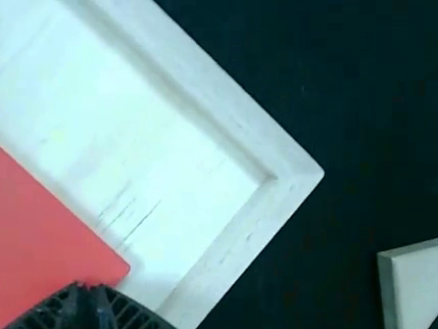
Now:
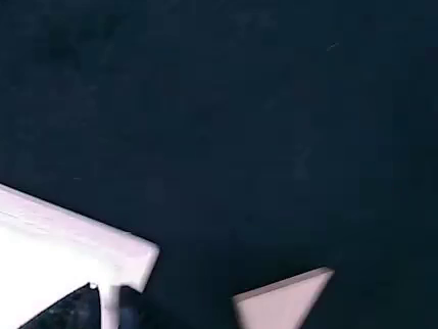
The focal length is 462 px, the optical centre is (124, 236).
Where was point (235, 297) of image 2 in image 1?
[386, 253]
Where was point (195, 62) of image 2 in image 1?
out of view
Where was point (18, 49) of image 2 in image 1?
out of view
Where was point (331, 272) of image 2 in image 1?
out of view
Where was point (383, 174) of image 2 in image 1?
out of view
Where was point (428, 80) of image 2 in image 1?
out of view
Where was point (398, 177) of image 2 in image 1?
out of view
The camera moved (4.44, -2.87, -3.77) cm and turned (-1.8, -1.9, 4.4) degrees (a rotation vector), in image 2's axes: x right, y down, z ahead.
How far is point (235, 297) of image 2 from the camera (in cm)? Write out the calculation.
Same point in image 1: (386, 253)
Lens distortion: small
Without the rotation = (386, 253) rotated by (1.8, 1.9, -4.4) degrees = (407, 218)
Parallax in x = 407 - 235 = 172 px
Pixels from centre = 407 - 124 = 283 px
Depth = (focal length * move right - pixels from centre * move ahead) / parallax = (462 * 4.44 - 283 * (-3.77)) / 172 = (2051.28 - (-1066.91)) / 172 = 3118.19 / 172 = 18.1 cm
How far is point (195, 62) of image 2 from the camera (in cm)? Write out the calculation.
Same point in image 1: out of view, so can't triangulate
Estimated depth ~ 16.6 cm
